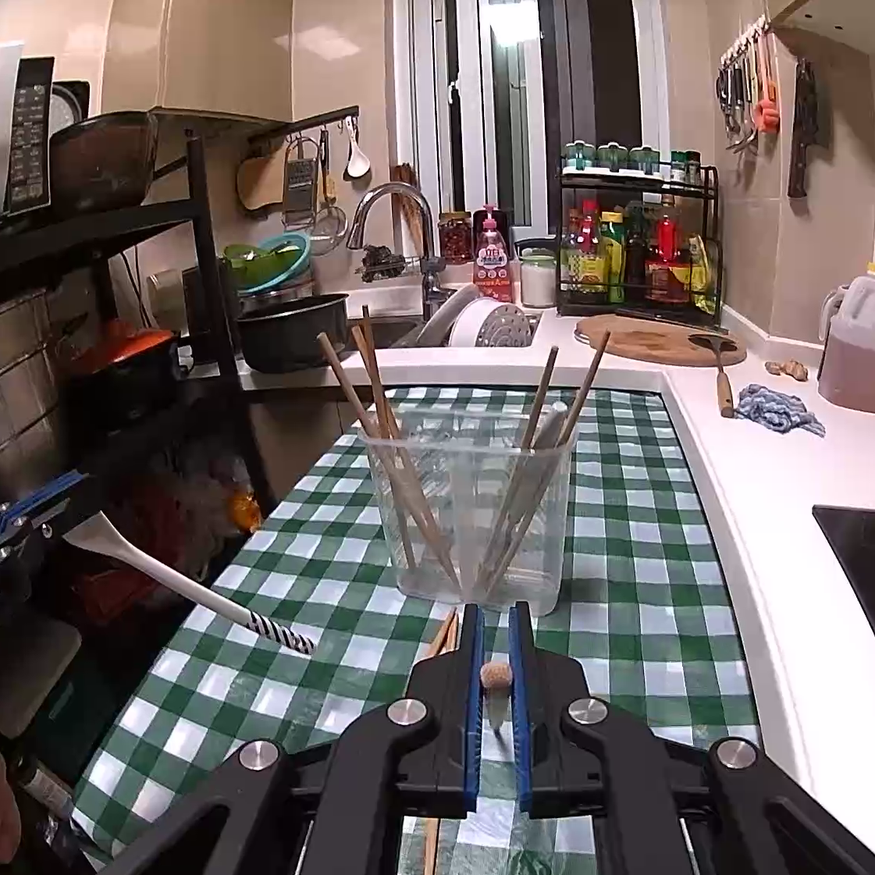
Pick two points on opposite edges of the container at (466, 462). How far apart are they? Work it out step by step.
Actual size ≈ 14.4 cm
Edges: (377, 502), (566, 518)
Apparent size = √((566 − 377)² + (518 − 502)²) = 190 px
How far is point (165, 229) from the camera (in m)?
0.655
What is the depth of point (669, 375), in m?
0.714
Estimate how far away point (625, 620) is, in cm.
37.6
